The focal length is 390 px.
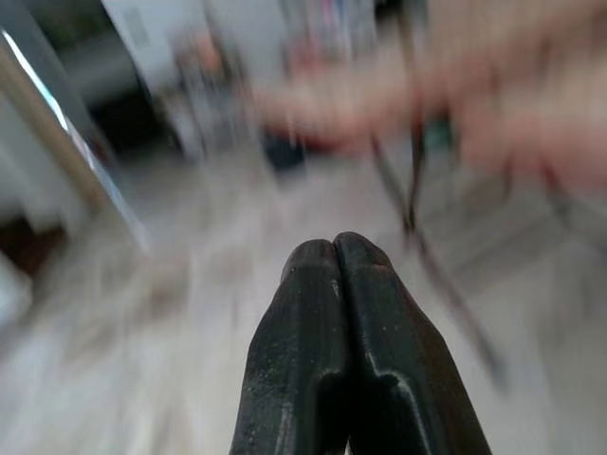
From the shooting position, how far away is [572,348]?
90.3 cm

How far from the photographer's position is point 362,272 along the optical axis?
0.074 metres

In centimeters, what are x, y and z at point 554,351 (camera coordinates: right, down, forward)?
(59.1, 29.1, 90.9)

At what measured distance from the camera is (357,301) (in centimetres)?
6.8

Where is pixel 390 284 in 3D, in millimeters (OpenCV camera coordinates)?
(15, 10, 70)

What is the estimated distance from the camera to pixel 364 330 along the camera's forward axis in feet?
0.206

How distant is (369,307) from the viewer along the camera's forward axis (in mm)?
66

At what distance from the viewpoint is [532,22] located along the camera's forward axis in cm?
92.2

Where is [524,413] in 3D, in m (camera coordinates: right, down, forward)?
(0.473, 0.402, 0.831)

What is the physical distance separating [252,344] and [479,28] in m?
1.101

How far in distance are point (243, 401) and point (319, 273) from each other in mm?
25

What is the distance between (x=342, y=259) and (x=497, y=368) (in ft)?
3.305

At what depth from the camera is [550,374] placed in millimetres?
871

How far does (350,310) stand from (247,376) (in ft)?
0.068

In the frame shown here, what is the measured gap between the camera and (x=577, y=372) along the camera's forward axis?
860 millimetres

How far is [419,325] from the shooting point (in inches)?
2.49
